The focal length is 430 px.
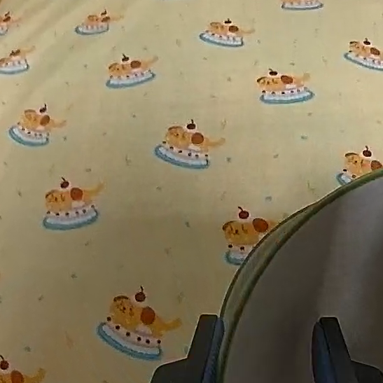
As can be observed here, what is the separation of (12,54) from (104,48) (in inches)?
3.47

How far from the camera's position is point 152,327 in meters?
0.219

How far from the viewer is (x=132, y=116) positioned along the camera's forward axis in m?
0.296

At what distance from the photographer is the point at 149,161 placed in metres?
0.274

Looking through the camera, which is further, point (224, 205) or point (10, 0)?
point (10, 0)

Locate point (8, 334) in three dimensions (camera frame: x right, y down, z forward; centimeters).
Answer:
(-10.8, 7.9, 22.4)

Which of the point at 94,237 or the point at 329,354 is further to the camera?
the point at 94,237

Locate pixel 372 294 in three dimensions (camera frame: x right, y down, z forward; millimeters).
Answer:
(54, 31, 118)

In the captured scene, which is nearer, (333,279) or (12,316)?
(333,279)

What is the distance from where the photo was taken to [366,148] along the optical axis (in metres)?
0.263

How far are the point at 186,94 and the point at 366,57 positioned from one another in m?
0.144

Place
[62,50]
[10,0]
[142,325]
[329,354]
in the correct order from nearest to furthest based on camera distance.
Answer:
[329,354] → [142,325] → [62,50] → [10,0]

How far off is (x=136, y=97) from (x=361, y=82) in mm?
165

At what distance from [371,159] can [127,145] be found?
159 mm

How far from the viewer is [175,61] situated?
321mm

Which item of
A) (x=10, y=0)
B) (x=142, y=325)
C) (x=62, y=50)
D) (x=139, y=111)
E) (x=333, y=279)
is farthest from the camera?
(x=10, y=0)

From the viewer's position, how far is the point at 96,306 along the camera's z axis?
0.228m

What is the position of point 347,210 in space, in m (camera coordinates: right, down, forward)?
(0.042, 0.005, 0.112)

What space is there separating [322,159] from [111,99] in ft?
0.510

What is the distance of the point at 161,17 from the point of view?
1.159 ft

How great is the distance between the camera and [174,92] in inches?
11.96

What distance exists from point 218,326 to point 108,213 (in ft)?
0.530

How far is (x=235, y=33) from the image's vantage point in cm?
33.3
